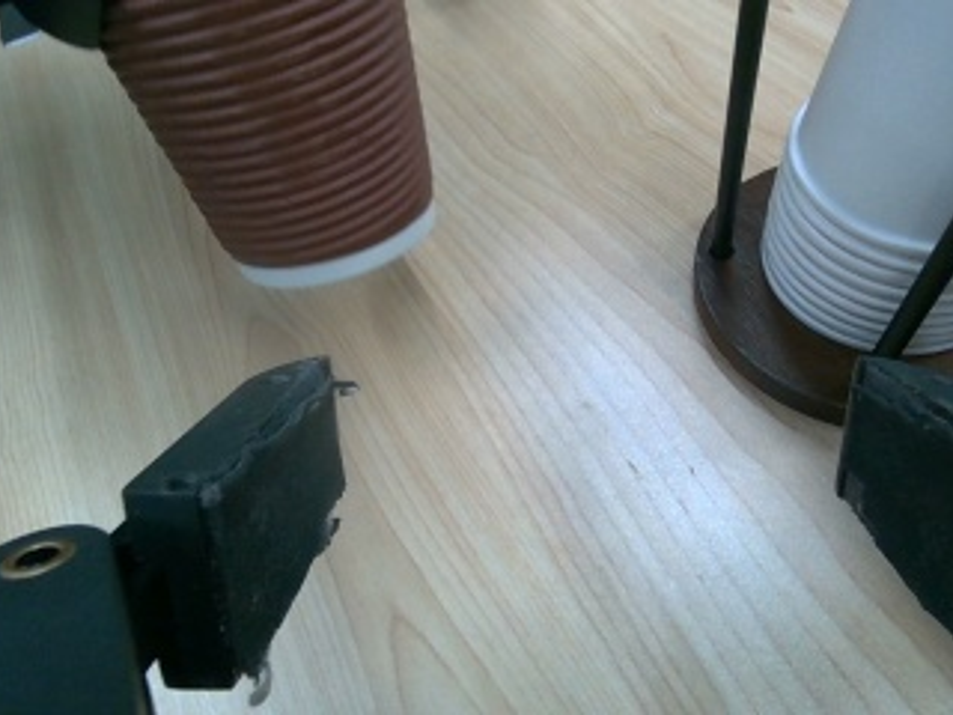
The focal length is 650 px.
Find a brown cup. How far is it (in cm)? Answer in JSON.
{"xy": [269, 81], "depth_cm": 14.3}
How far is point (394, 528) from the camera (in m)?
0.19
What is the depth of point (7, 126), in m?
0.33
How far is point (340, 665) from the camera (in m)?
0.17
